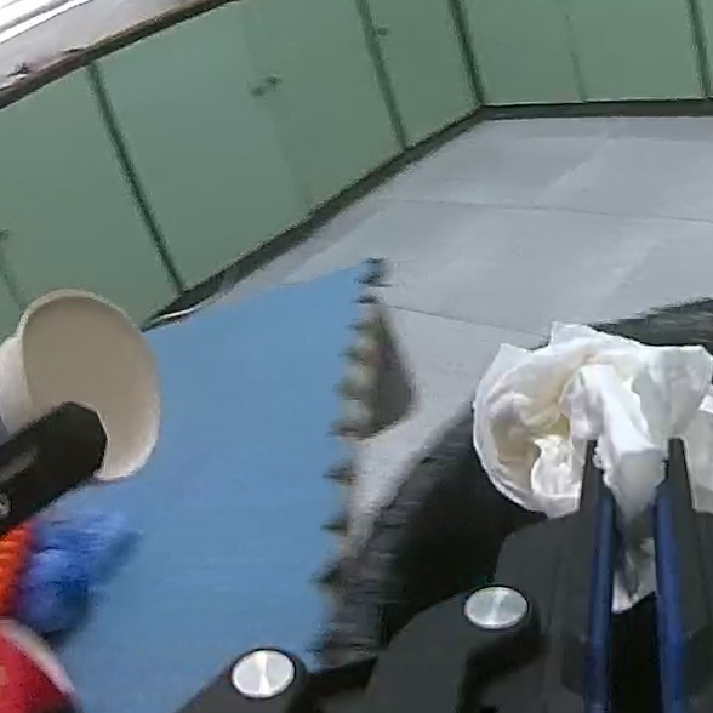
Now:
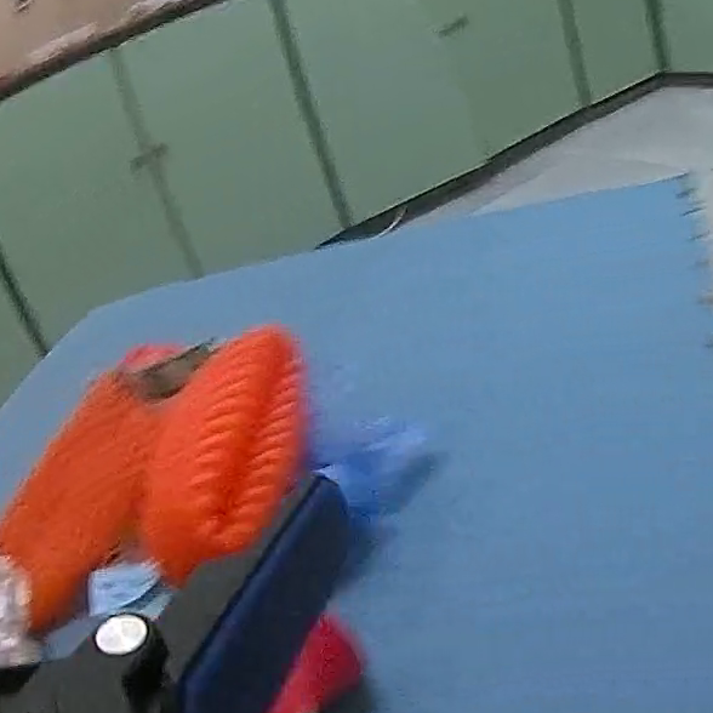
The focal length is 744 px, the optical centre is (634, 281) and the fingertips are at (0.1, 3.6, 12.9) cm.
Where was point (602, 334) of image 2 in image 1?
[264, 425]
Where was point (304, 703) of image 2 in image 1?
out of view
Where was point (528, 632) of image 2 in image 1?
[168, 672]
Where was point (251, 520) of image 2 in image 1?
out of view
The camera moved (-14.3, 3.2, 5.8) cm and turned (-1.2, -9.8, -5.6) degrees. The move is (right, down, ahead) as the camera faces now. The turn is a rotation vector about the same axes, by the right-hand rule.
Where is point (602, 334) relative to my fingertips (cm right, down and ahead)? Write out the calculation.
Match in image 1: (264, 425)
Lens distortion: too large to triangulate
Estimated depth ≈ 38.1 cm
Right of the camera = (x - centre x) * depth / focal length = (602 - 634) * 38.1 / 744 = -1.6 cm
Down from the camera = (y - centre y) * depth / focal length = (334 - 281) * 38.1 / 744 = 2.7 cm
Offset = (right, down, depth) - fingertips = (-1.6, 2.7, 38.1) - (0.1, 3.6, 12.9) = (-1.7, -0.9, 25.2) cm
Would the fingertips close on that exact spot? no
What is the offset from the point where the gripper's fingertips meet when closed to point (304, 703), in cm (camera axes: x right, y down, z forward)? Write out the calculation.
Match in image 1: out of view, so can't triangulate
Estimated depth ≈ 18.1 cm
Right of the camera ≈ -9.9 cm
Down from the camera ≈ 12.7 cm
Offset = (right, down, depth) - fingertips = (-9.9, 12.7, 18.1) - (0.1, 3.6, 12.9) = (-10.0, 9.1, 5.2) cm
Would the fingertips close on that exact spot? no
